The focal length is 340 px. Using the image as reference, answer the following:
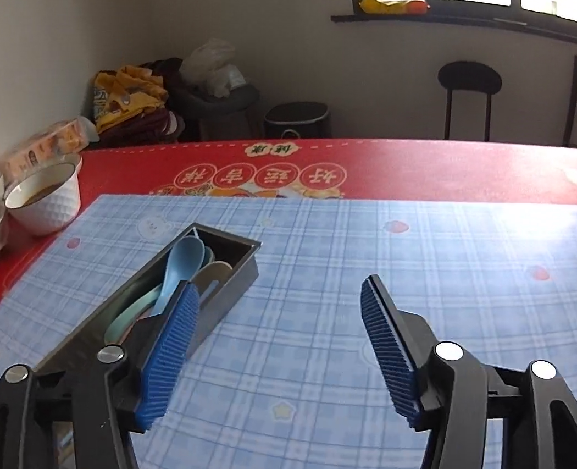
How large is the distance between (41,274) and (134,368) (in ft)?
1.444

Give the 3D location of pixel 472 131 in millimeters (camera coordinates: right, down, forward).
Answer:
(724, -388, 1146)

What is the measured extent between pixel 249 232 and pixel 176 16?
1.204 metres

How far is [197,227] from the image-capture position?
370 millimetres

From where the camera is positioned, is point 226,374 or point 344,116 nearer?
point 226,374

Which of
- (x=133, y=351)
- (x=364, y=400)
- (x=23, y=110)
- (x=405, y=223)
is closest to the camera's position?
(x=133, y=351)

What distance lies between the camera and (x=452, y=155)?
1.697 ft

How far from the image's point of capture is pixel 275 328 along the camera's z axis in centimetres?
30.1

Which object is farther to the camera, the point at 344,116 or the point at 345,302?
the point at 344,116

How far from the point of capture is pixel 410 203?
0.427 m

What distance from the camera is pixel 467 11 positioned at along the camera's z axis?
98.2 centimetres

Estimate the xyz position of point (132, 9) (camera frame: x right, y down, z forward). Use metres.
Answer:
(-0.622, -0.886, 1.027)

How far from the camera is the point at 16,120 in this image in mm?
669

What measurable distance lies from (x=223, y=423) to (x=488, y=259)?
30.7cm

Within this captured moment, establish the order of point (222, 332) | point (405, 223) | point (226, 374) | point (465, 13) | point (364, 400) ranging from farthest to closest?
point (465, 13) > point (405, 223) > point (222, 332) > point (226, 374) > point (364, 400)

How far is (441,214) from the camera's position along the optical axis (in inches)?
15.77

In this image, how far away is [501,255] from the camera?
32.7cm

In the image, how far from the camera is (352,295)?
32.1 centimetres

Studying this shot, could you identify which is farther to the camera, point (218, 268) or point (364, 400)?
point (218, 268)

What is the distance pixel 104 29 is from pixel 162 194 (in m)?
0.891

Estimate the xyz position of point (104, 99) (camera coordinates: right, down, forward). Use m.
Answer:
(-0.596, -0.427, 0.922)

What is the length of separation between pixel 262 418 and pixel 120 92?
107.8cm

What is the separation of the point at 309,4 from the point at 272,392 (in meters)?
1.243
